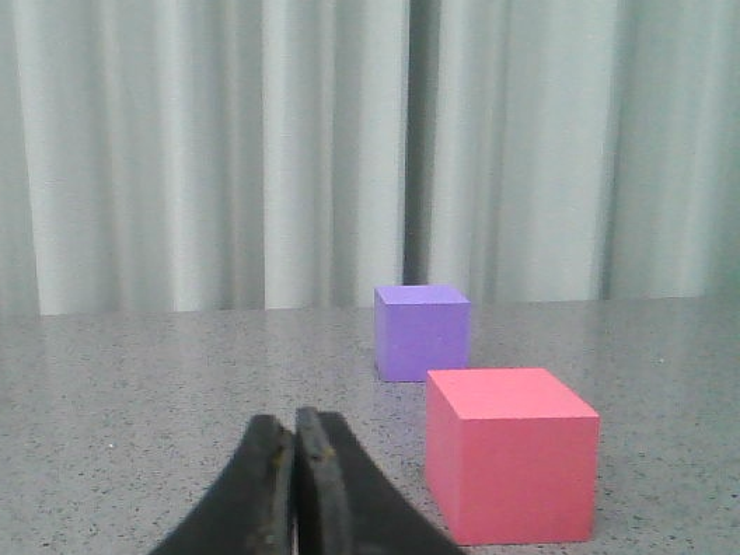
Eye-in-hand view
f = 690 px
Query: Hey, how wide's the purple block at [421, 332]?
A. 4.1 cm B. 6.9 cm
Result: B
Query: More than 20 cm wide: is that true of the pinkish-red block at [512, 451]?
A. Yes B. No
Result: B
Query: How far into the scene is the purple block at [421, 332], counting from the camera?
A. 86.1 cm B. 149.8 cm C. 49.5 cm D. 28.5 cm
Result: C
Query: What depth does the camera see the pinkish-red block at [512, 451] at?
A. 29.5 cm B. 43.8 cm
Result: A
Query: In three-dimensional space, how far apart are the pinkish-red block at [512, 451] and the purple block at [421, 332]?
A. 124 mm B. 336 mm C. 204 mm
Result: C
